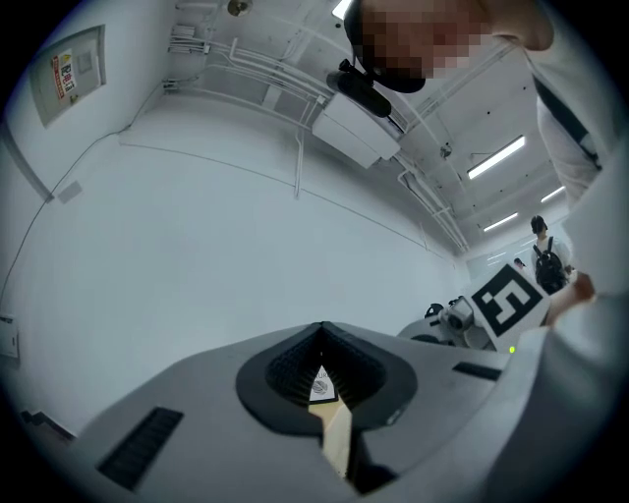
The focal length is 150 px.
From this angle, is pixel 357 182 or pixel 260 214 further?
pixel 357 182

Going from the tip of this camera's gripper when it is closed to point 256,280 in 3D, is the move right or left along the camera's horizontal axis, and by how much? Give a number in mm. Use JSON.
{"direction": "left", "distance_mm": 345}

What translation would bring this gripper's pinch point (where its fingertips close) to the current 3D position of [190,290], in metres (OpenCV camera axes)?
(-0.626, 0.139, 0.474)

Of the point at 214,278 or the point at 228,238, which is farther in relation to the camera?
the point at 228,238

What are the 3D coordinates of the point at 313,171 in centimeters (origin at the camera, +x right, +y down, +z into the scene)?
(-3.9, -83.8, 145.0)

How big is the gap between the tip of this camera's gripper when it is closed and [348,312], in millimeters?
1032

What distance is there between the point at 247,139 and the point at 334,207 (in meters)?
1.075

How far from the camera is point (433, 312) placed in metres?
1.386

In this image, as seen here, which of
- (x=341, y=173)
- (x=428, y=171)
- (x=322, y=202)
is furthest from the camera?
(x=428, y=171)

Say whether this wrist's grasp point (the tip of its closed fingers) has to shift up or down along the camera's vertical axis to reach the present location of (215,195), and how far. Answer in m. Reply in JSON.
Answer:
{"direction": "up", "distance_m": 0.412}

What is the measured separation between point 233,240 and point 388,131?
195.9 centimetres

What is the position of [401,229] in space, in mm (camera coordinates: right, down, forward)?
(1319, -337, 2120)

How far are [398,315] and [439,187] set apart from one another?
12.176ft

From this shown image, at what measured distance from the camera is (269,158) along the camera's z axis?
1193 mm

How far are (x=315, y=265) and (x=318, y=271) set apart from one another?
0.046 meters

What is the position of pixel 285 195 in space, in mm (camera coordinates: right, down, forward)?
(-250, -451, 1136)

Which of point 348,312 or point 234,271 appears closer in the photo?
point 234,271

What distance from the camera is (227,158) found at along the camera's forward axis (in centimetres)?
96.1

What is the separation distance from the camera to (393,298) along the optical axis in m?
1.395

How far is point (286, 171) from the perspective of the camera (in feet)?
4.083

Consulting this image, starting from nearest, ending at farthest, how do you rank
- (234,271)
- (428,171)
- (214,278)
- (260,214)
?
1. (214,278)
2. (234,271)
3. (260,214)
4. (428,171)

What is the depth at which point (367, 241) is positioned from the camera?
1.490m

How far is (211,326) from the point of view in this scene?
0.579 meters

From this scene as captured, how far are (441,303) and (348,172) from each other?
274.0cm

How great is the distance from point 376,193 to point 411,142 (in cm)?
130.5

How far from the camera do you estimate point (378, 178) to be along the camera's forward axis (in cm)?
242.6

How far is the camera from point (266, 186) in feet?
3.504
